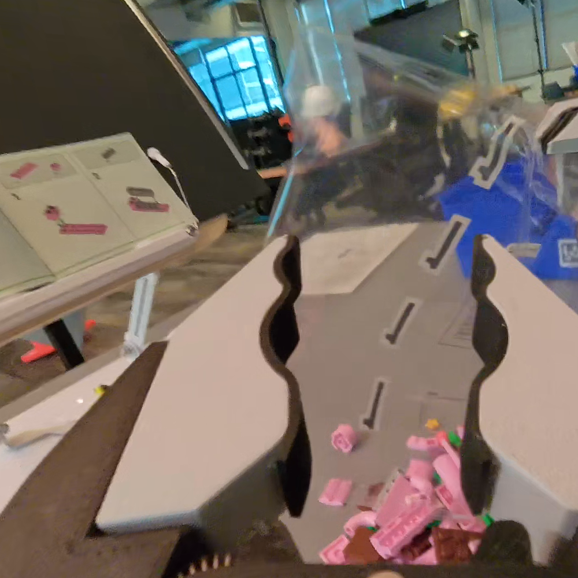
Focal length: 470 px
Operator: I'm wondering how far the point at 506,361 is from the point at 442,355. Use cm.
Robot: Approximately 30.7 centimetres.
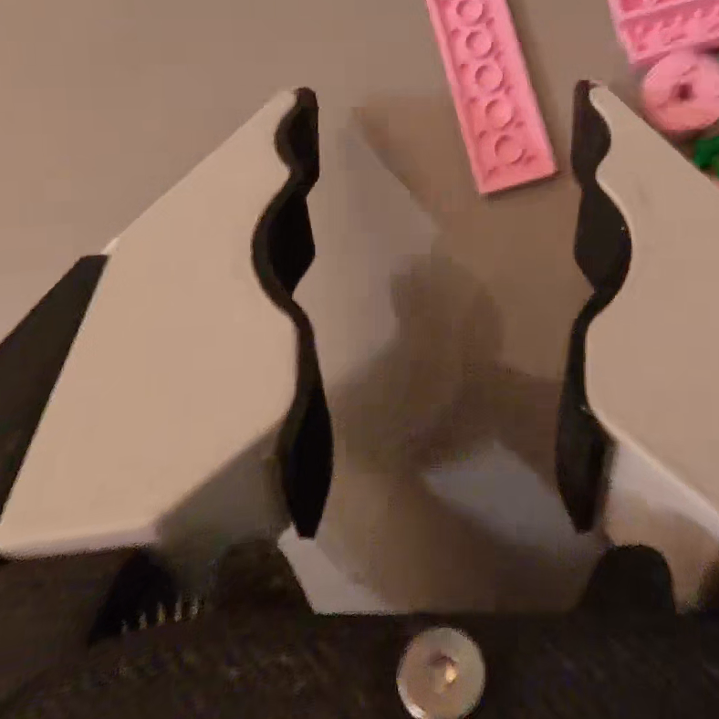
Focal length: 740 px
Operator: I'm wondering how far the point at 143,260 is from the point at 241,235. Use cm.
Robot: Approximately 1.2 centimetres.
